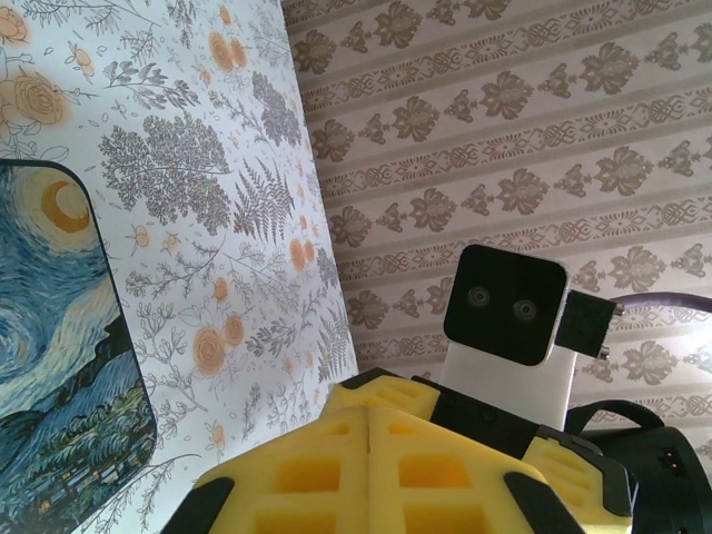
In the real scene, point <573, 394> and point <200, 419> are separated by 57.0 cm, point to point.
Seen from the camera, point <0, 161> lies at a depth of 14.5 cm.
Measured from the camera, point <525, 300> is 16.4 cm away.
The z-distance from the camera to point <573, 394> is 66.5 cm.
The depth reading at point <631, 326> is 63.0 cm.
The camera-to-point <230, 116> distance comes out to 44.5 cm.
